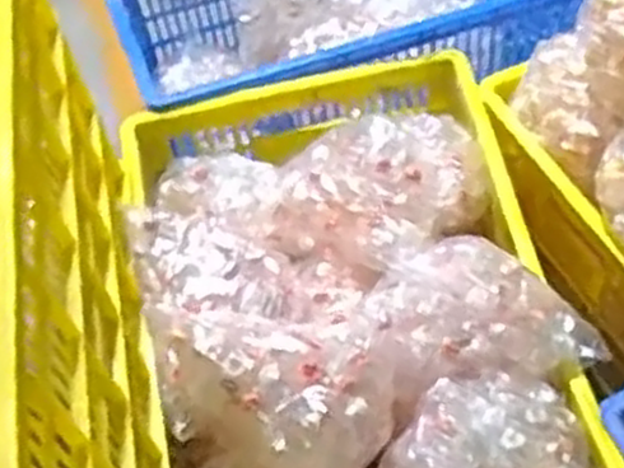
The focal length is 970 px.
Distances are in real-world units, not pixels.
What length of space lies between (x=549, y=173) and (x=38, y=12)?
600mm

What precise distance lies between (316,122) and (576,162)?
0.36m

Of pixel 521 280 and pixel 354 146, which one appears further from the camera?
pixel 354 146

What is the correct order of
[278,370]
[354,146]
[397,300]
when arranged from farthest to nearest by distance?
[354,146] > [397,300] > [278,370]

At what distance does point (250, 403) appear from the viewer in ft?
2.87

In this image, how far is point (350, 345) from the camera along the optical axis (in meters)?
0.89

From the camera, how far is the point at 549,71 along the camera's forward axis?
112.2cm

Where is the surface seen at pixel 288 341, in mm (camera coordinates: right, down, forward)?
(-21, 100, 898)

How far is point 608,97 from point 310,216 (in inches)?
14.08

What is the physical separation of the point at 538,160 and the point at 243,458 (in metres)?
0.51

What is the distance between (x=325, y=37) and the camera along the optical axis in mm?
1477

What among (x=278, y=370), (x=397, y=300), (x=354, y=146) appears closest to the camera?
(x=278, y=370)

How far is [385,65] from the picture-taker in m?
1.28

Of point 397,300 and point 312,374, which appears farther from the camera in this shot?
point 397,300

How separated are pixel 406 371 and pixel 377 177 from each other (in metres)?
0.23

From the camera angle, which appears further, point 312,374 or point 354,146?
point 354,146

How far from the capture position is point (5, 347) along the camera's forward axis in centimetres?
59.4

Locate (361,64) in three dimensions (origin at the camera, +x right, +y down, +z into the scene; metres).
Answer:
(0.067, -0.226, 1.287)

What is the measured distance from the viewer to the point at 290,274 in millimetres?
1066

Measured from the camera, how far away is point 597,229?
3.588ft

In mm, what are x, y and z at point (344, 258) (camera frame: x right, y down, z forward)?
(37, 27, 1058)

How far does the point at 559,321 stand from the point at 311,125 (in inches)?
19.29

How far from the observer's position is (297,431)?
864 mm
